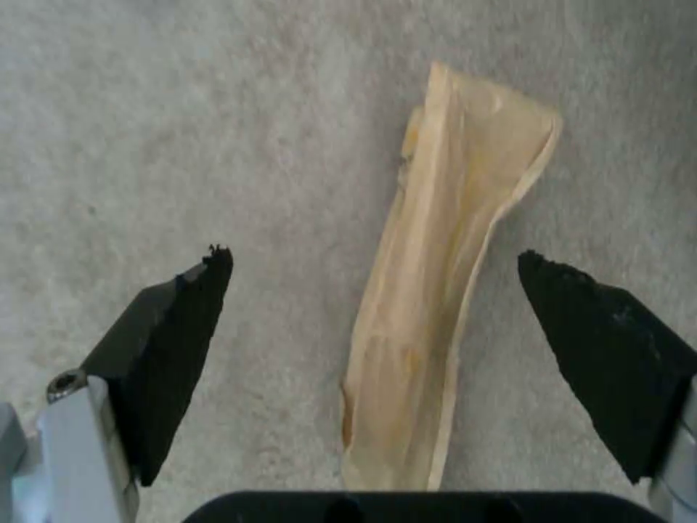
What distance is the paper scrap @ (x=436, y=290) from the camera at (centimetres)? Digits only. 17.0
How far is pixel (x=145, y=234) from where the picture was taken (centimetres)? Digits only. 24.4
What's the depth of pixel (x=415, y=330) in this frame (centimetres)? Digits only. 16.1
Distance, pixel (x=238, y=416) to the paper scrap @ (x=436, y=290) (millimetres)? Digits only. 143
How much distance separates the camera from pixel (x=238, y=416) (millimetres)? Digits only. 229
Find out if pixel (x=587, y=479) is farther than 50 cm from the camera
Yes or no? No.
